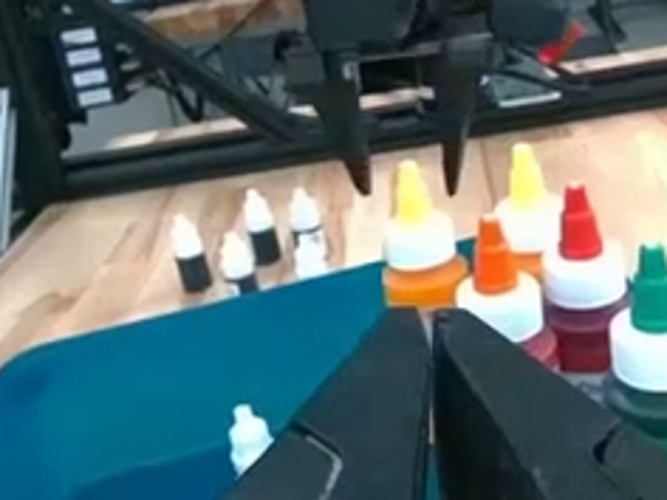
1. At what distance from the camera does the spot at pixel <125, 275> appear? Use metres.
0.630 metres or so.
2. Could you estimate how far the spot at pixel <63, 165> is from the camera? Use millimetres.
I'd say 804 millimetres.
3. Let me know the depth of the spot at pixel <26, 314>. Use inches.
Around 23.5 inches.
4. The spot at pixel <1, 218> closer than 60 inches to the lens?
yes
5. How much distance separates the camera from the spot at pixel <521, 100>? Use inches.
29.6 inches, roughly.
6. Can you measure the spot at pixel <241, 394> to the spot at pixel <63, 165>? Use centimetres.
Roughly 45.5 centimetres.
